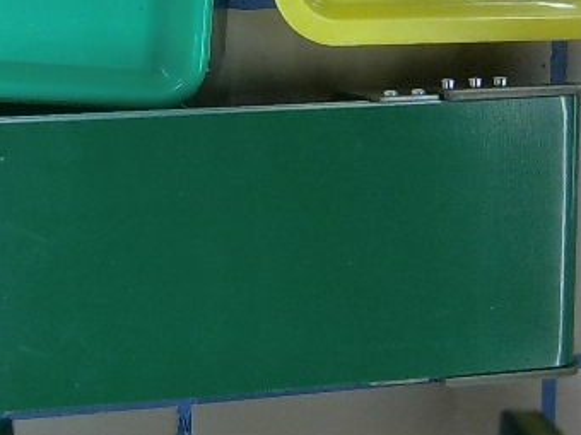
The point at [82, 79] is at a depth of 424 mm.
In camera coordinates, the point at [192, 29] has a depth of 423 mm.
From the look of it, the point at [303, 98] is 469 mm from the camera.
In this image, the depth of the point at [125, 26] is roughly 435 mm.
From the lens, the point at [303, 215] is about 413 mm away.
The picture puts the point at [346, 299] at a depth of 428 mm.
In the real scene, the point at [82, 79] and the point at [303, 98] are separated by 130 mm, point to point.
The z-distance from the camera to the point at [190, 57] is 426 mm.
